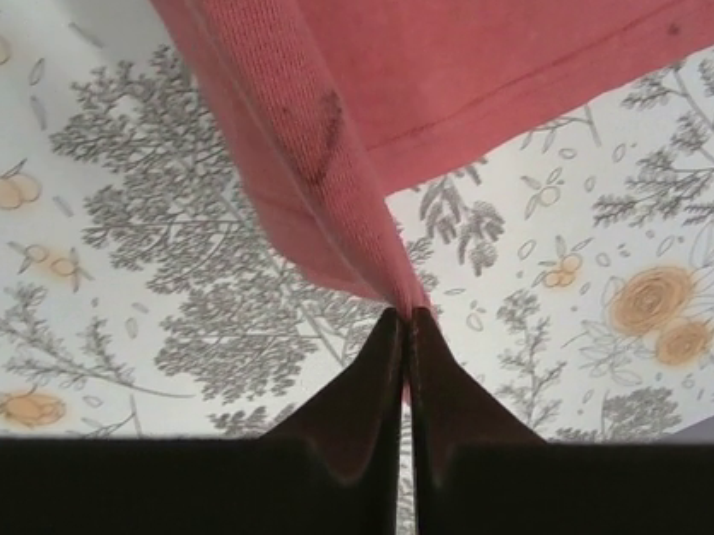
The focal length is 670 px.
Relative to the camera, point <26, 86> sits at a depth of 0.181 meters.
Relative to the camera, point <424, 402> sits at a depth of 0.088 meters.
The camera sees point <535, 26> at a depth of 0.193 meters.
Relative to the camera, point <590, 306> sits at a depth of 0.279 meters.
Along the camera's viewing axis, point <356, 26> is 0.185 meters out.
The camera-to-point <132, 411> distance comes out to 0.267 meters.
